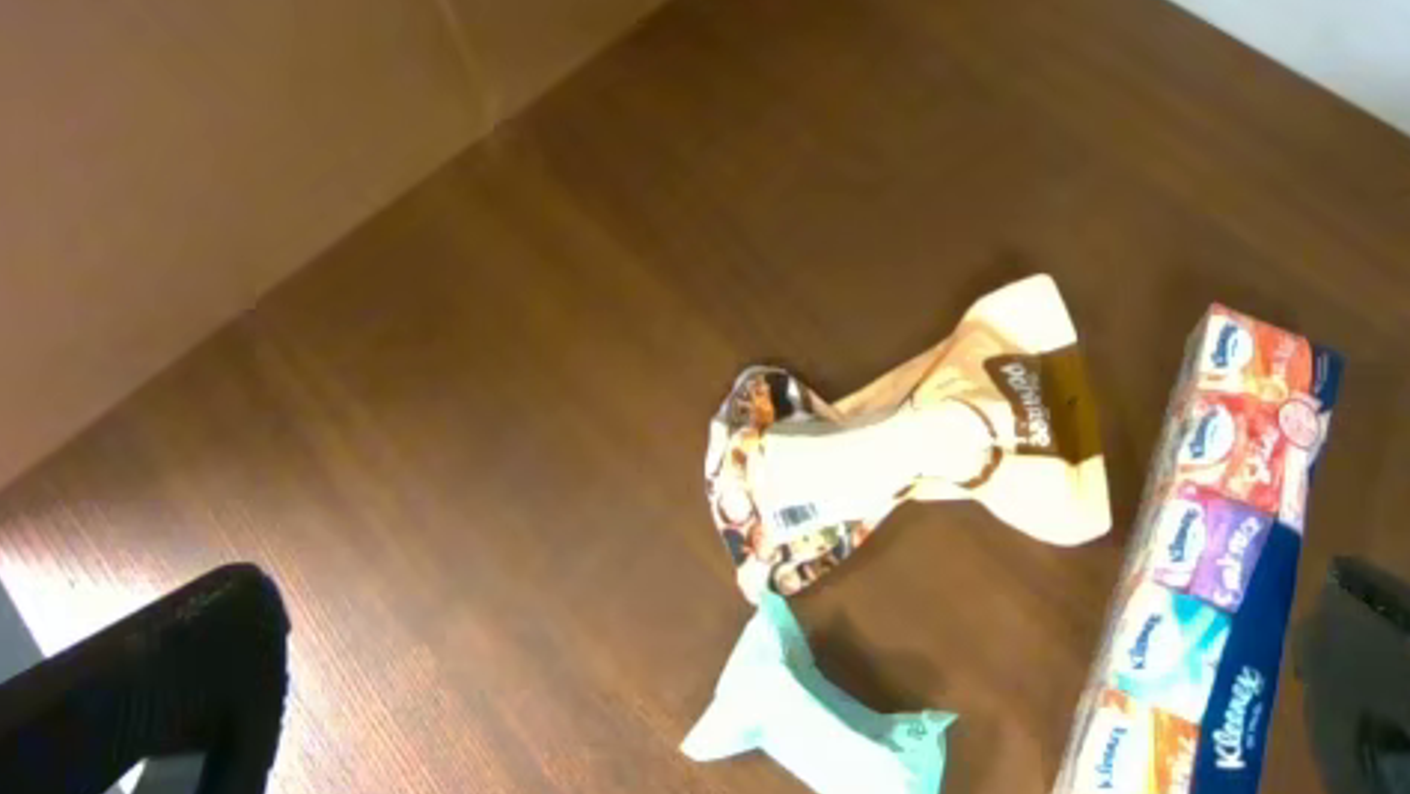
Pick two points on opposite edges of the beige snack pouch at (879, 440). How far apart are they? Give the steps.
Physical size ≈ 21.7 cm
Edges: (707, 471), (1094, 403)
Apparent size = √((1094 - 707)² + (471 - 403)²) = 393 px
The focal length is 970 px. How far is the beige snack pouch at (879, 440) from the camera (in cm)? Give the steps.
Depth = focal length × physical size / apparent size = 970 × 21.7 / 393 = 53.6 cm
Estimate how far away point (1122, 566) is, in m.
0.502
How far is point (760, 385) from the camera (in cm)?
55.6
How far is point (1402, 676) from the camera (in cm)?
7.9
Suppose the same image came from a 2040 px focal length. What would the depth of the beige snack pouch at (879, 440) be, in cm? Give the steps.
Depth = focal length × physical size / apparent size = 2040 × 21.7 / 393 = 112.6 cm
